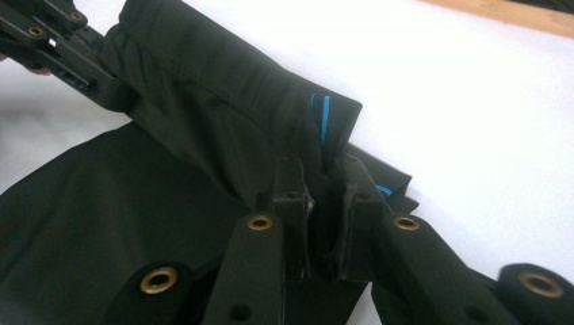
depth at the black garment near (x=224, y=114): 7 in.
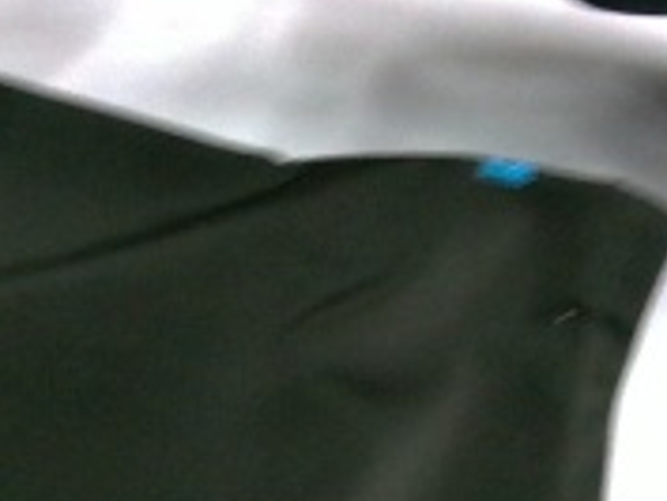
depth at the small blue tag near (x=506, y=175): 9 in.
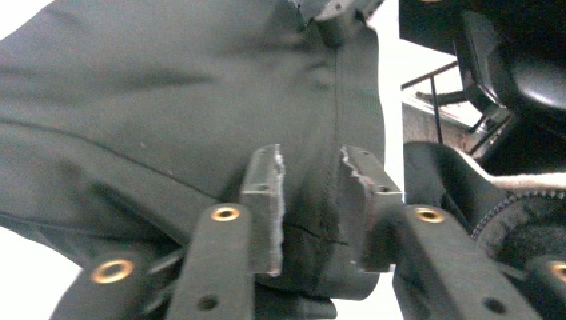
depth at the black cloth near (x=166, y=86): 6 in.
